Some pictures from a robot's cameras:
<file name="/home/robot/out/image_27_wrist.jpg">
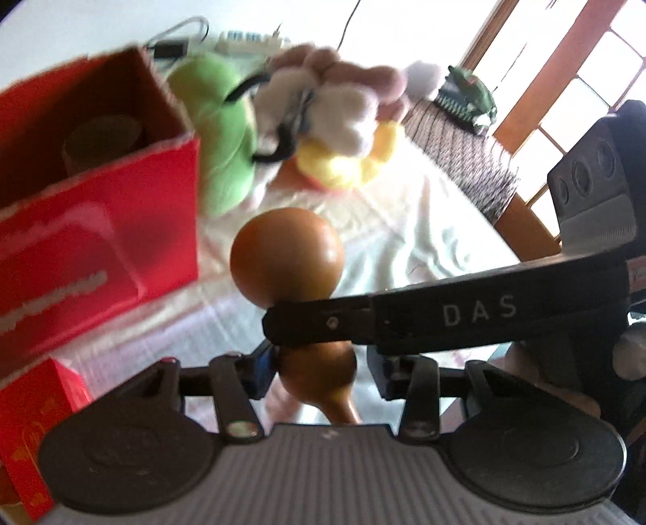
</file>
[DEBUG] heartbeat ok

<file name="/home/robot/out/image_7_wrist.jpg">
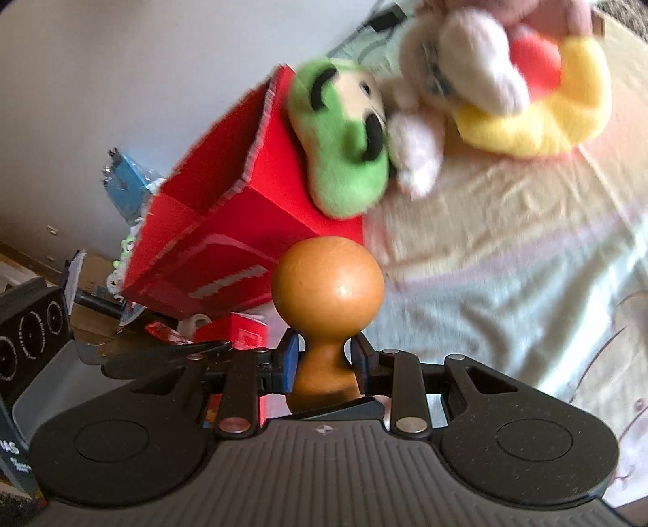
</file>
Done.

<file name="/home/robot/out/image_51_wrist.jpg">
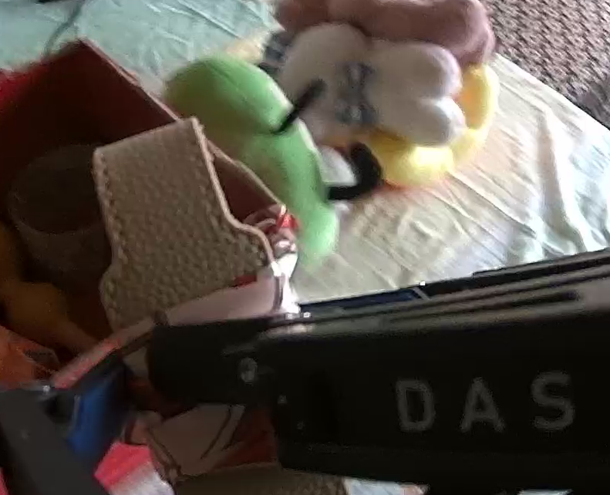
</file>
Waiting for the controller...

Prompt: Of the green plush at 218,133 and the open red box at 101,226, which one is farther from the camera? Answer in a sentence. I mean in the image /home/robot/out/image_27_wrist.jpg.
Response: Of the open red box at 101,226 and the green plush at 218,133, the one sitting further away is the green plush.

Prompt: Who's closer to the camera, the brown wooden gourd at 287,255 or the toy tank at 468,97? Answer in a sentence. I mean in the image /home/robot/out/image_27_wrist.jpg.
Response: Measured from the camera, the closer of the brown wooden gourd at 287,255 and the toy tank at 468,97 is the brown wooden gourd.

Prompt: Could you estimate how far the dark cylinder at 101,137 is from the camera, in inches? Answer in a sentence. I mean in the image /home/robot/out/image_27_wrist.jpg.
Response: Measured from the camera, the dark cylinder at 101,137 is 7.9 inches away.

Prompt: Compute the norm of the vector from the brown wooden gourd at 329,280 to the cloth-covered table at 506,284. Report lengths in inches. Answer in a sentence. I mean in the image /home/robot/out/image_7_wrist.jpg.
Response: As the crow flies, the brown wooden gourd at 329,280 to the cloth-covered table at 506,284 is 4.9 inches.

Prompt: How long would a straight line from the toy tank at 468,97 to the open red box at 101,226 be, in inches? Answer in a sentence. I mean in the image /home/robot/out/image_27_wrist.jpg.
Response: The real-world distance between the toy tank at 468,97 and the open red box at 101,226 is approximately 47.5 inches.

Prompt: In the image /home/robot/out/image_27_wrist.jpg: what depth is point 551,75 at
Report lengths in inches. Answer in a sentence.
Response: The depth at point 551,75 is 35.1 inches.

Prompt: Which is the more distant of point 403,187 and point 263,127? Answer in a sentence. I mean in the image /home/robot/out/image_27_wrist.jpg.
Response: Between point 403,187 and point 263,127, the object deeper in the scene is point 403,187.

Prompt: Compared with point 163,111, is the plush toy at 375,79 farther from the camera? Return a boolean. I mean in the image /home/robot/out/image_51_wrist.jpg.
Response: true

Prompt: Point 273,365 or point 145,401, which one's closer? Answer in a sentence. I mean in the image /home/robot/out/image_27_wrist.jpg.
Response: When point 145,401 and point 273,365 are compared by distance to the camera, the closer is point 145,401.

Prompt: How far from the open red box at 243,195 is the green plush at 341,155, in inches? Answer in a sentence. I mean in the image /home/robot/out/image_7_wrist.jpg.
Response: The straight-line distance between the green plush at 341,155 and the open red box at 243,195 is 2.6 inches.

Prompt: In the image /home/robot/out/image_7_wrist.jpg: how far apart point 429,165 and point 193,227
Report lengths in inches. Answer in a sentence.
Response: The direct distance between point 429,165 and point 193,227 works out to 7.1 inches.

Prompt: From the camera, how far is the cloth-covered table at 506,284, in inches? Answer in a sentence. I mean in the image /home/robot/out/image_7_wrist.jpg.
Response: By my estimate, the cloth-covered table at 506,284 is 6.4 inches from the camera.

